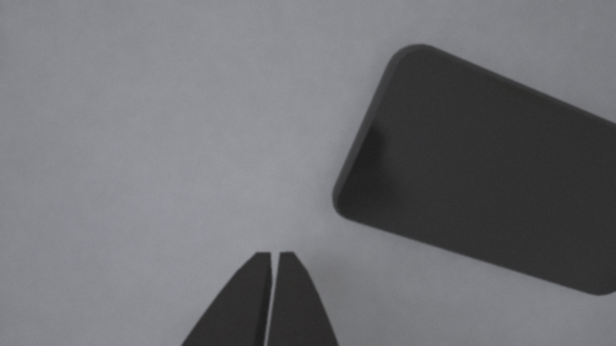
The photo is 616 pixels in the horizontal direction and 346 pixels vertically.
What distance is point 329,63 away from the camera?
112mm

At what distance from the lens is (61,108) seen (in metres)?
0.12

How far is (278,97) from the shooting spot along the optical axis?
0.382 ft

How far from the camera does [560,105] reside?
0.11m

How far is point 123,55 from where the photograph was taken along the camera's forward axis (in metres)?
0.11

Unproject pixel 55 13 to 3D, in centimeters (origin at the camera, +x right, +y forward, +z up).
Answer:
(-9.1, 10.4, 5.7)

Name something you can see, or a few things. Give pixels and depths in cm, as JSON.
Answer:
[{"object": "phone", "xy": [485, 171], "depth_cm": 12.2}]

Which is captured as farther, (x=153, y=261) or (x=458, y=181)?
(x=153, y=261)

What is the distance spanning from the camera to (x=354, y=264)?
0.15m

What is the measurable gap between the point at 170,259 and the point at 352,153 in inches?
4.19

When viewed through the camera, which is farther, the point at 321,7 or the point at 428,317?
the point at 428,317

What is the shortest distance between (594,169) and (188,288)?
19.8cm

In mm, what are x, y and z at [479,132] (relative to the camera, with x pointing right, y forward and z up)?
(68, 115, 16)

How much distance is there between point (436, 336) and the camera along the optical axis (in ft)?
0.56

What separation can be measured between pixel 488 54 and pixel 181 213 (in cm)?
14.7

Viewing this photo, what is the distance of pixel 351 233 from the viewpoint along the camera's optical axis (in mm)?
142

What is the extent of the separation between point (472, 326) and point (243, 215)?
0.484ft

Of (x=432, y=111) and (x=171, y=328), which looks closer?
(x=432, y=111)
